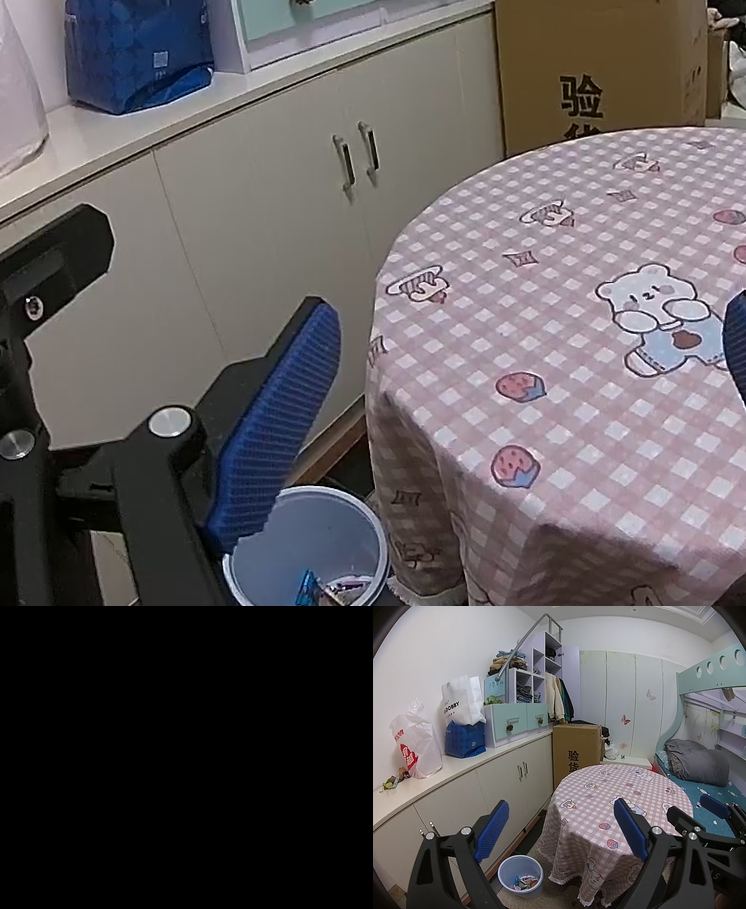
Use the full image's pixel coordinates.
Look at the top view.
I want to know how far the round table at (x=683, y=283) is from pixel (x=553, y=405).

about 0.162 m

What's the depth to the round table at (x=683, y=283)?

about 0.419 m

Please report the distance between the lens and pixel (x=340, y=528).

about 0.926 m

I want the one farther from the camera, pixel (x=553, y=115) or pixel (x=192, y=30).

pixel (x=553, y=115)

